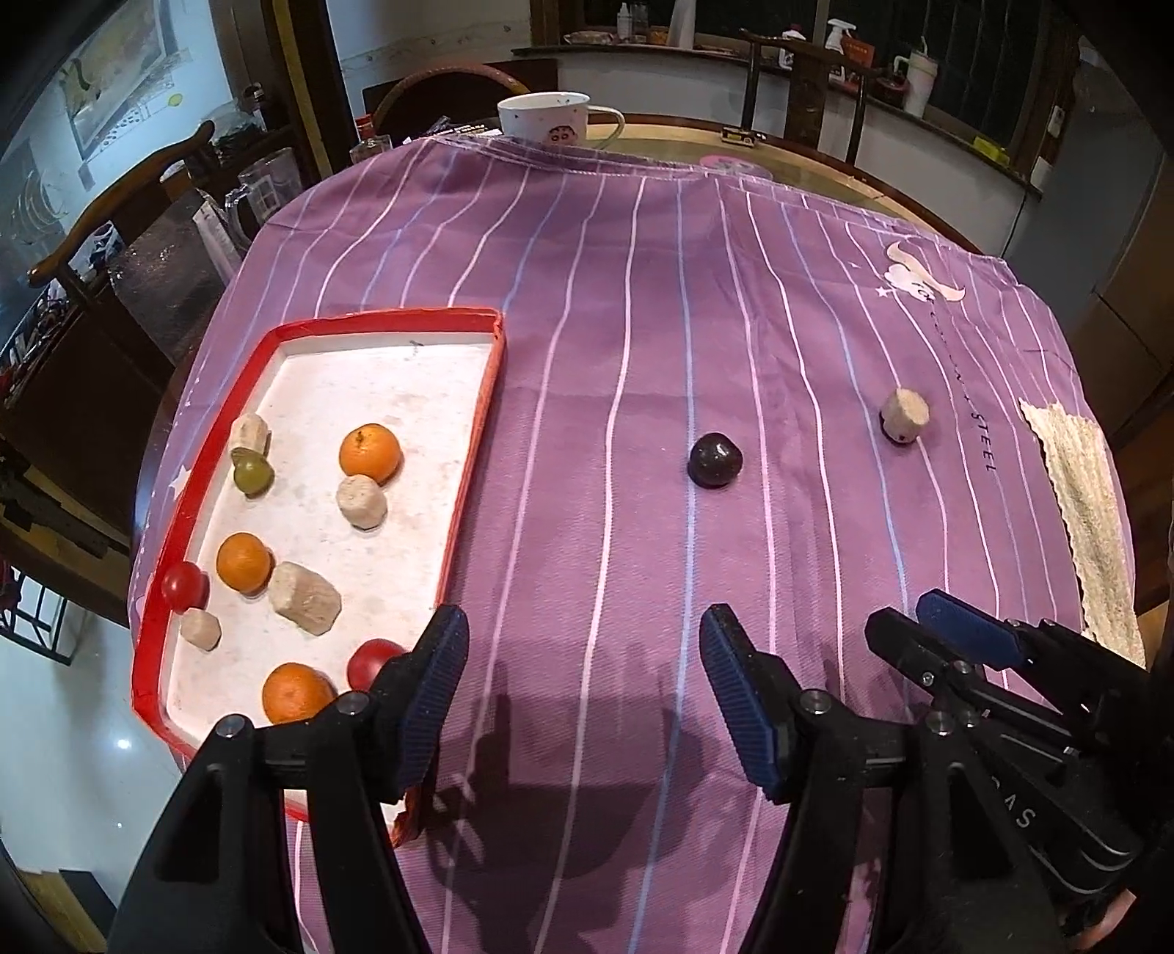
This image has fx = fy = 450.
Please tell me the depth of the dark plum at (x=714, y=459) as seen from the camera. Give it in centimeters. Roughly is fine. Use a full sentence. The estimated depth of the dark plum at (x=714, y=459) from the camera is 22 cm.
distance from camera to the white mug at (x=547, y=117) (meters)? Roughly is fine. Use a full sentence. In camera coordinates, the white mug at (x=547, y=117) has a depth of 0.34 m.
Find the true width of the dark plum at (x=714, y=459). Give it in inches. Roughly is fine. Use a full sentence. To grasp the dark plum at (x=714, y=459), the gripper must open about 1 in.
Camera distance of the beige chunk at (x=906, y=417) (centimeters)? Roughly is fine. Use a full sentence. Seen from the camera, the beige chunk at (x=906, y=417) lies at a depth of 23 cm.
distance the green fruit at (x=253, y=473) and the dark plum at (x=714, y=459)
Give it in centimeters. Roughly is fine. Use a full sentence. The segment joining the green fruit at (x=253, y=473) and the dark plum at (x=714, y=459) has a length of 27 cm.
